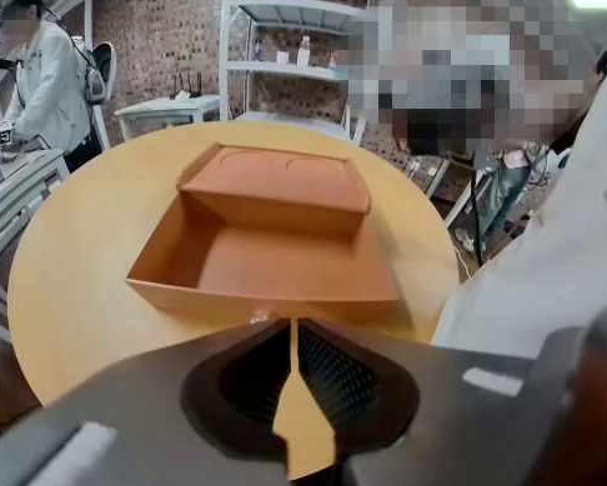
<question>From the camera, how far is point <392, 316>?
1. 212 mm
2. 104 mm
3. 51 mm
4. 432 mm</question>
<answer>1</answer>
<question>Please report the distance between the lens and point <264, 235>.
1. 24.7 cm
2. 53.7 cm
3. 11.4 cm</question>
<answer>1</answer>
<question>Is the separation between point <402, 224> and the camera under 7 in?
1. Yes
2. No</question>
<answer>2</answer>
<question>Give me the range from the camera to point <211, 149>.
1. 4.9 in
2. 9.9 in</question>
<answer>2</answer>
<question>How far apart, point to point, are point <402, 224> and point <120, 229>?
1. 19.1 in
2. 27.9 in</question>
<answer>1</answer>
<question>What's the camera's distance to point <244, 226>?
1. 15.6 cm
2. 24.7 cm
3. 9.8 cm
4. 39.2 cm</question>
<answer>2</answer>
